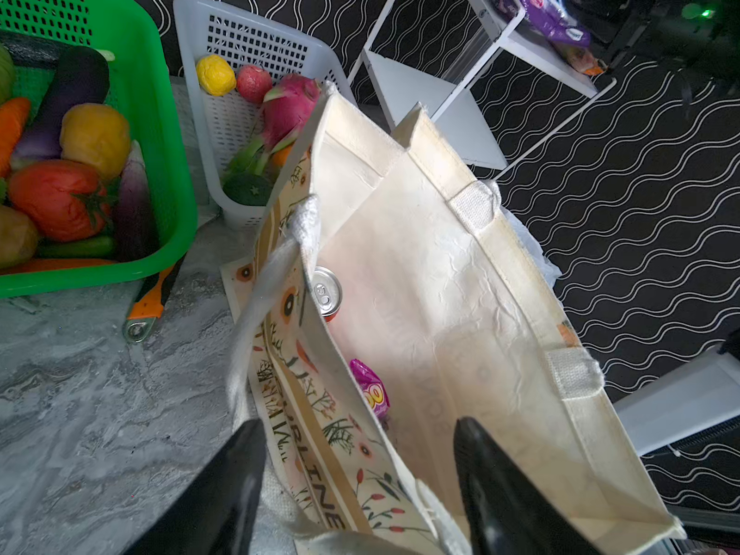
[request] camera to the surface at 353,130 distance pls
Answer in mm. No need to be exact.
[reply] 218 mm
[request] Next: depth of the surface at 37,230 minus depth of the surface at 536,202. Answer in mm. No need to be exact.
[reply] -454 mm
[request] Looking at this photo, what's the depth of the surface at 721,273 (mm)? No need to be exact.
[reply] 531 mm
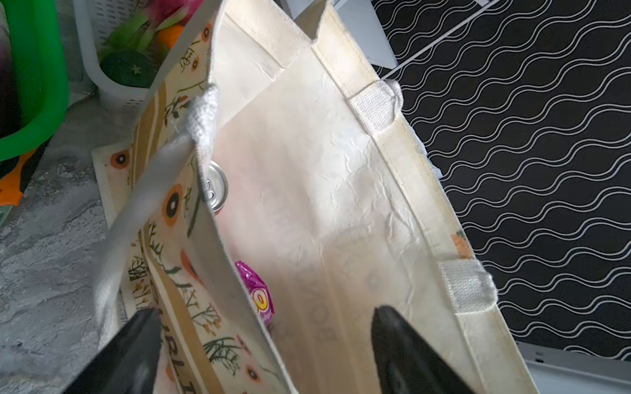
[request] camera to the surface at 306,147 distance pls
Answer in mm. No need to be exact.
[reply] 296 mm
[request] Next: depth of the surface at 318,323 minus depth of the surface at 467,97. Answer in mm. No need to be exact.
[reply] -348 mm
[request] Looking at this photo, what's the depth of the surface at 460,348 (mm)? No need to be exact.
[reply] 273 mm
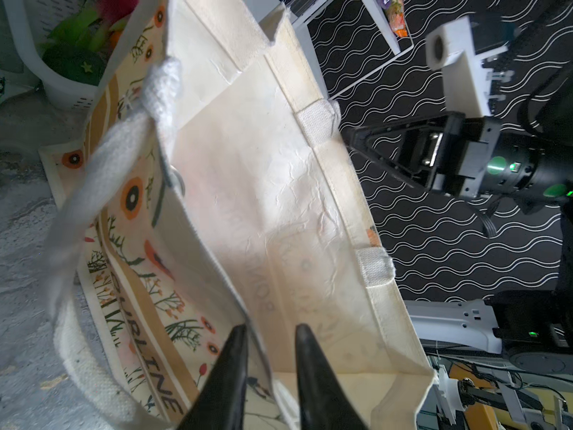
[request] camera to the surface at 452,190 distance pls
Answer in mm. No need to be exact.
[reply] 219 mm
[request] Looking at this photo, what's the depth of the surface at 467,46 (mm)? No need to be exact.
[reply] 203 mm
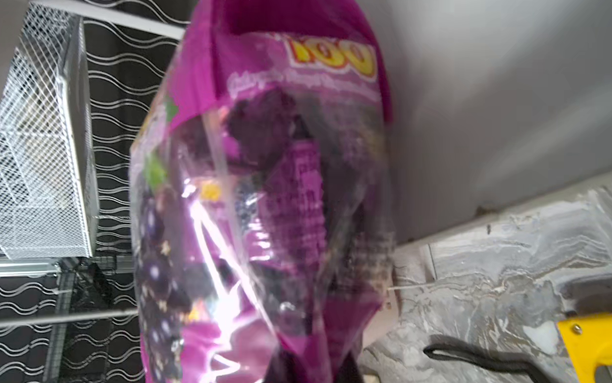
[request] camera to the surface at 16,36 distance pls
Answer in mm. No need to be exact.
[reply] 213 mm
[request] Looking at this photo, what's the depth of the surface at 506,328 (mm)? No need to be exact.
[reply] 240 mm
